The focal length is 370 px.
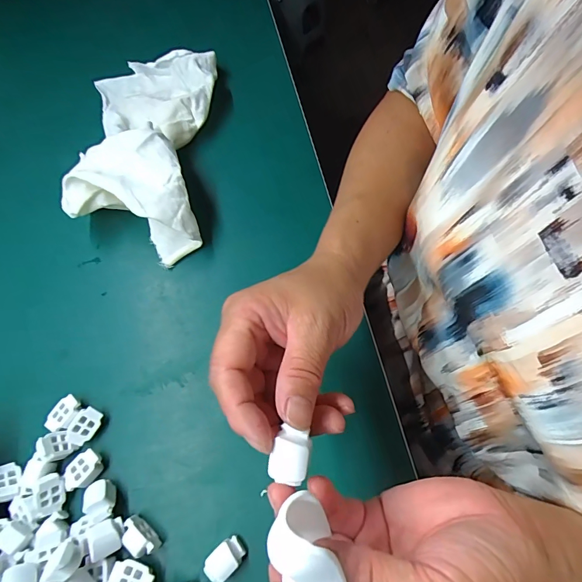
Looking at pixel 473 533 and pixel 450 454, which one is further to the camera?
pixel 450 454

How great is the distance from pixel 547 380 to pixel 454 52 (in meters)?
0.202

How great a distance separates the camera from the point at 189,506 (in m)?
0.272

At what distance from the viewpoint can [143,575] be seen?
0.245 m

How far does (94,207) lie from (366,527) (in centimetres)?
33.0

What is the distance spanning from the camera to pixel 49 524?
0.258m

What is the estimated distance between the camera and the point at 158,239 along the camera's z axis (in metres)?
0.357

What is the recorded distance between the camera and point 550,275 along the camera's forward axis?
0.180 metres

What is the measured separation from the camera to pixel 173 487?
0.277 meters

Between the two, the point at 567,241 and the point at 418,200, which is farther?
the point at 418,200

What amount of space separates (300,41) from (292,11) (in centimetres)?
11.8

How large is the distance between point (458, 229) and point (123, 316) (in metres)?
0.279

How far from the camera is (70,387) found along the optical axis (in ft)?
1.007

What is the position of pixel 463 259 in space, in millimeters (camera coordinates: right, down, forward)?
(100, -18, 217)

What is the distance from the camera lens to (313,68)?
5.154ft

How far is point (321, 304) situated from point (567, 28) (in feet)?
0.508

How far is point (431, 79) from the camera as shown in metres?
0.251

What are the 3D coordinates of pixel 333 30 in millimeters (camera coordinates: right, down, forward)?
(173, -1063, 1526)

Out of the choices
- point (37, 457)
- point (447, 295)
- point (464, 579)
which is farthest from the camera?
point (37, 457)

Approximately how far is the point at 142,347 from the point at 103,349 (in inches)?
1.35

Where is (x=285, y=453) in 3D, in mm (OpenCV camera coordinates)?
(-3, 74, 171)

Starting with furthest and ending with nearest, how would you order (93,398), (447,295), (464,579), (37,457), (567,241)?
(93,398) → (37,457) → (447,295) → (567,241) → (464,579)

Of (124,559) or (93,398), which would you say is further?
(93,398)
